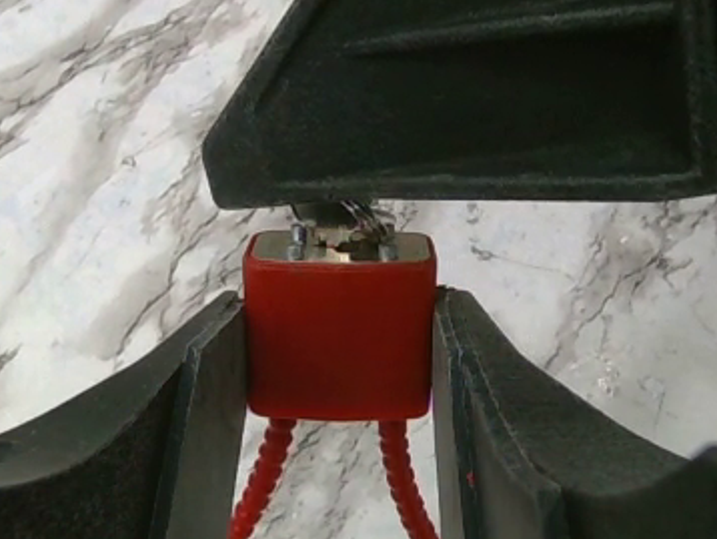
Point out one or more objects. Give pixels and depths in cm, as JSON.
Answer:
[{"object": "red padlock", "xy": [339, 331], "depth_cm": 13.4}, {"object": "key", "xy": [343, 231], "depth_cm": 13.7}]

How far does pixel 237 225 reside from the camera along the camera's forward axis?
0.35 metres

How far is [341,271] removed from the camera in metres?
0.13

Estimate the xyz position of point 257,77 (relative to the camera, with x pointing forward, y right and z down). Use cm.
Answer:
(12.1, -1.6, -3.0)

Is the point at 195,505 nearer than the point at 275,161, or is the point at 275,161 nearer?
the point at 195,505

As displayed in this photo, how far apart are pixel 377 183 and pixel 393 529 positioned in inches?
7.33

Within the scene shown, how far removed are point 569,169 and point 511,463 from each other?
0.05m

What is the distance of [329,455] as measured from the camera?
293mm

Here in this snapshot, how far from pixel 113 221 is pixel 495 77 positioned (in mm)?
287

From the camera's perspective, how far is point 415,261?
0.13 meters

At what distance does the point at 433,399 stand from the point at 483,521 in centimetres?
5.7

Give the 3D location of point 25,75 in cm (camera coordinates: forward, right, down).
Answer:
(42.6, -18.3, -10.6)

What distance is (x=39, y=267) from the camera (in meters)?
0.36

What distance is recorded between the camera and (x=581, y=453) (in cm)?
7.5

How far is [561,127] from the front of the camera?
0.361ft

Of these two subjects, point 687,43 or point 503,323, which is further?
point 503,323

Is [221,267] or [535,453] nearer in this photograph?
[535,453]

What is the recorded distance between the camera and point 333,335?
0.442 feet
